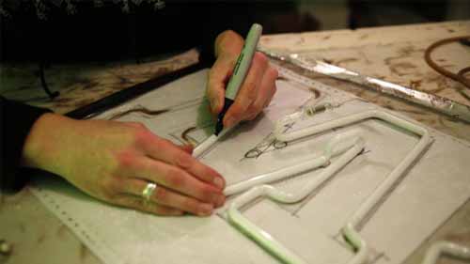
measured depth of the green marker pen at (x=240, y=72) (cm): 52.3
the green marker pen at (x=240, y=72) width estimate (cm): 1.4
the green marker pen at (x=240, y=72) len (cm): 12.3
